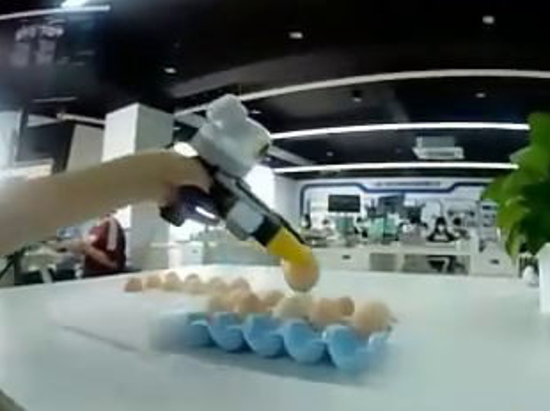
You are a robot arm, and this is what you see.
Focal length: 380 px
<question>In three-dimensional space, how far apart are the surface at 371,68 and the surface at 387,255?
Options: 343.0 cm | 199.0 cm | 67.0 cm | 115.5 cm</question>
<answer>199.0 cm</answer>
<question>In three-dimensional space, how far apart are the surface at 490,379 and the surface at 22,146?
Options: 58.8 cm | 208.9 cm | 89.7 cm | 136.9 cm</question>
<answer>136.9 cm</answer>
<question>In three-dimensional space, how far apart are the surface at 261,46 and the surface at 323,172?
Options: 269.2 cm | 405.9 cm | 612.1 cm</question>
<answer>269.2 cm</answer>
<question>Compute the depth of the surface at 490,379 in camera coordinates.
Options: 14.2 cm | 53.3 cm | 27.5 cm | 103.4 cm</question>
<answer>27.5 cm</answer>
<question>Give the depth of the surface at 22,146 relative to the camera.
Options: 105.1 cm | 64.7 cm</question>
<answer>105.1 cm</answer>
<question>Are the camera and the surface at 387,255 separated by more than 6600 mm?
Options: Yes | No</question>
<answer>No</answer>
